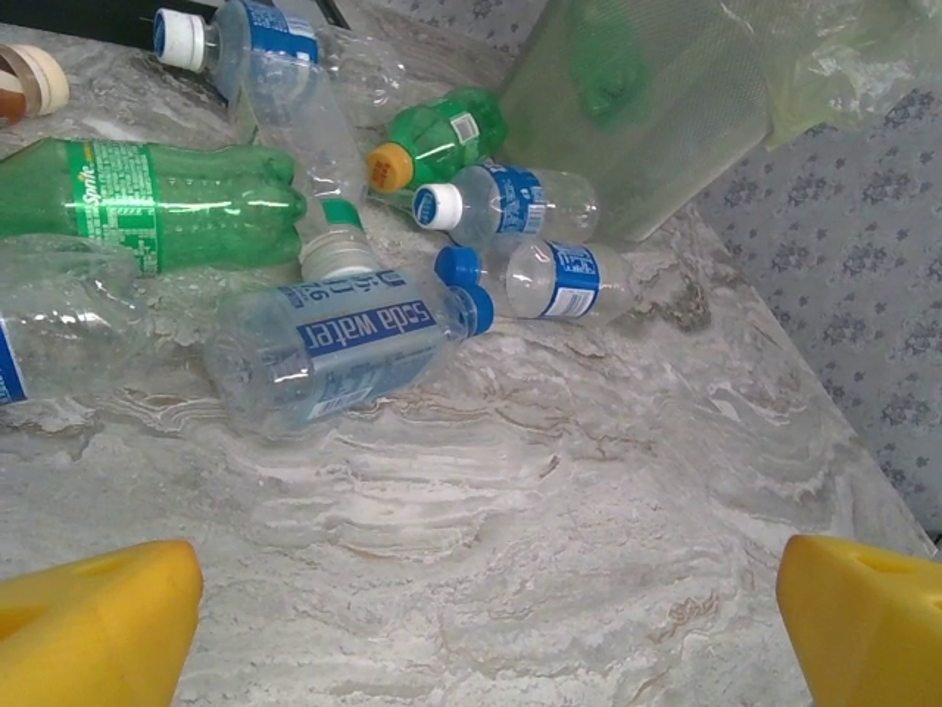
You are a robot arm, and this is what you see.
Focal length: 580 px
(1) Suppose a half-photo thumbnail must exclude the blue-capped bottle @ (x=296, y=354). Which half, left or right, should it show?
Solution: Right
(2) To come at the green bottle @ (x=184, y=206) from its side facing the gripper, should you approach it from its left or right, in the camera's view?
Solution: Right
